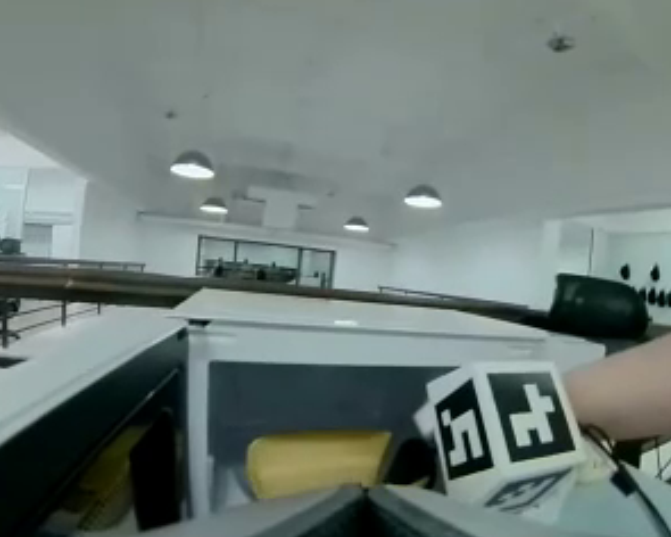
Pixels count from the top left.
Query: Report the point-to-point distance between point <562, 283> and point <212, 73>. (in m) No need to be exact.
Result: approx. 4.2 m
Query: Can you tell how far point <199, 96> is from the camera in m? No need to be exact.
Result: approx. 4.1 m
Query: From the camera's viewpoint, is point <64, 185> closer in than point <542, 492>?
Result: no
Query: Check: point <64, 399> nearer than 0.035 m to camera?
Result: no
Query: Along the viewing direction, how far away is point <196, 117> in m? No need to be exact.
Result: approx. 4.5 m
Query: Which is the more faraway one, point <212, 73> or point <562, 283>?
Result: point <212, 73>
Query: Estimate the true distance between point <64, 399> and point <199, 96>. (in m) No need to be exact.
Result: approx. 4.9 m
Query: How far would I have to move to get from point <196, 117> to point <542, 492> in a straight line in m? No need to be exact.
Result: approx. 5.3 m
